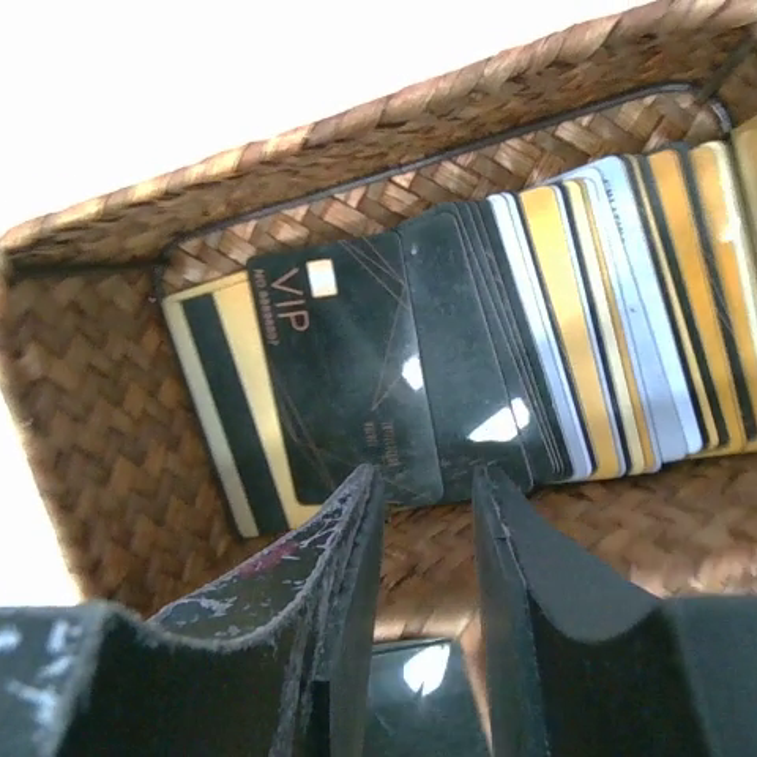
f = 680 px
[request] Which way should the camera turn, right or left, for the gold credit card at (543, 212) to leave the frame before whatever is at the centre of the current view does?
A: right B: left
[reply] B
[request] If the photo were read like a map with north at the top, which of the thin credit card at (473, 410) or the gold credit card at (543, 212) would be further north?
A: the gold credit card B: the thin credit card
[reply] A
